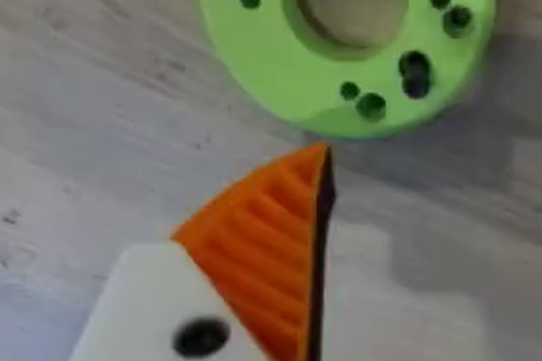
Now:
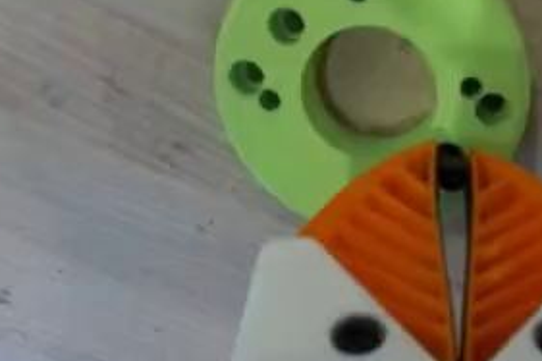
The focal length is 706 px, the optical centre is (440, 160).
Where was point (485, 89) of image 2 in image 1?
[452, 1]
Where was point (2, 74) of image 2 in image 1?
out of view
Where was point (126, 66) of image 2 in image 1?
out of view
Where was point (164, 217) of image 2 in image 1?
[163, 135]
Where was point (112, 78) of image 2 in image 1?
out of view
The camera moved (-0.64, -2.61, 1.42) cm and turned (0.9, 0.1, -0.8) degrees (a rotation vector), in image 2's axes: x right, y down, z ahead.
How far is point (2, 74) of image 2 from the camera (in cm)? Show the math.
Same point in image 1: out of view, so can't triangulate
Estimated depth: about 22.8 cm
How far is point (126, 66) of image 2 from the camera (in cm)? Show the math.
Same point in image 1: out of view, so can't triangulate
Estimated depth: about 22.5 cm
